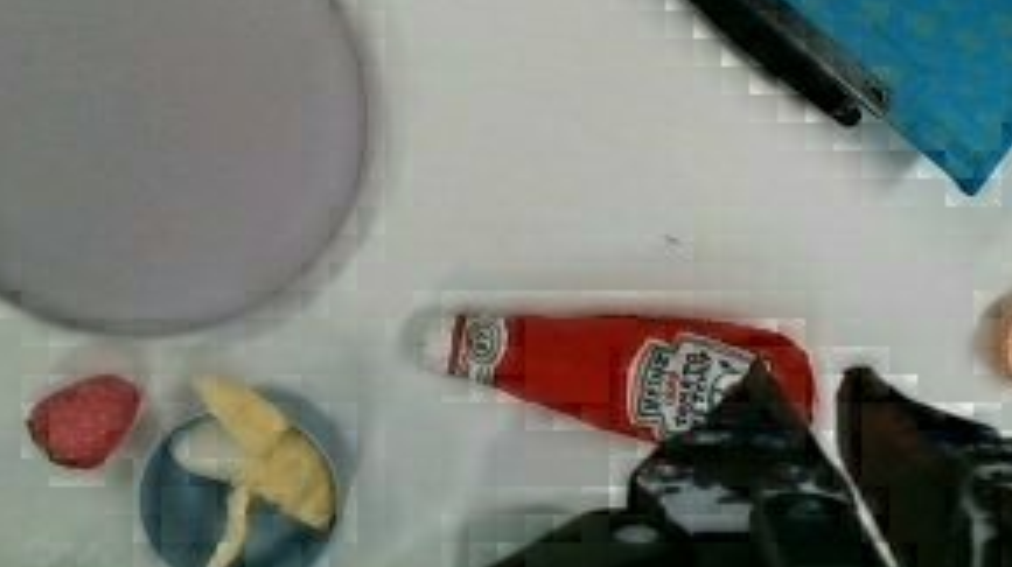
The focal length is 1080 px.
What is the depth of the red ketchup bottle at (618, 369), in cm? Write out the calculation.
Real size ~ 4.7 cm
Edges: (618, 316), (618, 432)
Apparent size = 432 - 316 = 116 px
Distance = focal length * real size / apparent size = 1080 * 4.7 / 116 = 43.8 cm
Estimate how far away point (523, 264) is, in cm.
46.5
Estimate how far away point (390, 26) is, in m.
0.468
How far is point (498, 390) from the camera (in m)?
0.461
